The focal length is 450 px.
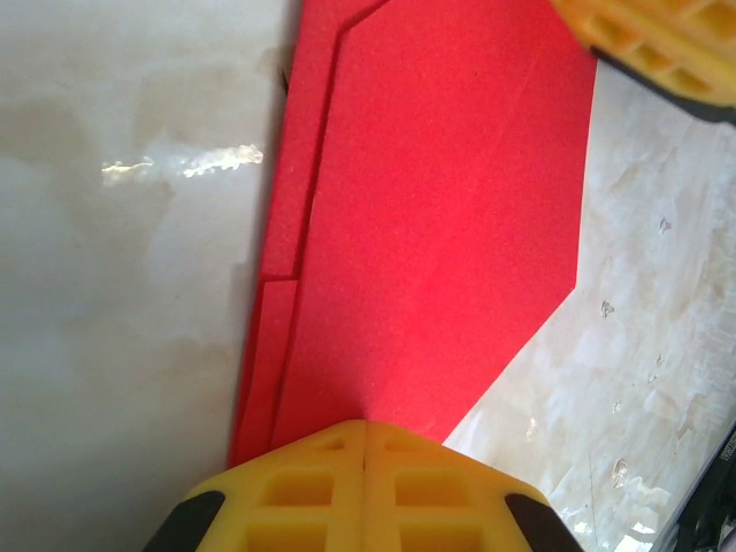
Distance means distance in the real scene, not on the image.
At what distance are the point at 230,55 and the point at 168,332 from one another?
4.0 cm

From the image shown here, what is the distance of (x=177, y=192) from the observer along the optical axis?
0.203 feet

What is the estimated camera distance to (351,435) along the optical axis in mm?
83

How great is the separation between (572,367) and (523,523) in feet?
0.360

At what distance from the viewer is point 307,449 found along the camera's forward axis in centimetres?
7.8

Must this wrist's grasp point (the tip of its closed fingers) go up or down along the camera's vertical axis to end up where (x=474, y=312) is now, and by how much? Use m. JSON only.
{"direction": "up", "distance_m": 0.026}

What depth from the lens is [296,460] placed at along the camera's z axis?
7.3cm

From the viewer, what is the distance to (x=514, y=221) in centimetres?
11.3

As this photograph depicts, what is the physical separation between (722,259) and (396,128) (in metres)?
0.262

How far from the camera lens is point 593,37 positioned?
109 mm

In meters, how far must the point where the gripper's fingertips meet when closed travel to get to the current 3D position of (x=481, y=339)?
0.041

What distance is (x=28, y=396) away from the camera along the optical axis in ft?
0.181

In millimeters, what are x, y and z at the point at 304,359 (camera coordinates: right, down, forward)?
(-10, 14, 79)

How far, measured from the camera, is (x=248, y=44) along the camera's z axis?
6.4 centimetres

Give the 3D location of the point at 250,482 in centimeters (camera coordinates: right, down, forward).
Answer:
(-1.6, 3.0, 6.6)

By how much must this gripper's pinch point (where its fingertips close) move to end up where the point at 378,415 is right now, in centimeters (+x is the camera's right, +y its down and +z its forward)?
(0.3, -0.6, 0.2)

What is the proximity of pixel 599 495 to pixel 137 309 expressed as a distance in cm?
21.3

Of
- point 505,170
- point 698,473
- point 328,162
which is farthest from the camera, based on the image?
point 698,473

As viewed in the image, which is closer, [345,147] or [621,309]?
[345,147]

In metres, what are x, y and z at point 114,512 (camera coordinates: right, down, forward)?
(-0.036, 0.034, 0.065)

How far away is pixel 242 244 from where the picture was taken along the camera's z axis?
0.069 m

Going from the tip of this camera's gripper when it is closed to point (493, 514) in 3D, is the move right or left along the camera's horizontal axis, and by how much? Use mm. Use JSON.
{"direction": "right", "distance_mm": 17}

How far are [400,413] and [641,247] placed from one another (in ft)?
0.423

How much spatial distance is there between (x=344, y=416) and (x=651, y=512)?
10.56 inches

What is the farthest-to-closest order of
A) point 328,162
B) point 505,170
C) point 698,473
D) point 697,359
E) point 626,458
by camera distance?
point 698,473, point 697,359, point 626,458, point 505,170, point 328,162

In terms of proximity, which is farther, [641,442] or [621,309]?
[641,442]

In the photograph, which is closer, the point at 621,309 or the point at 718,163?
the point at 621,309
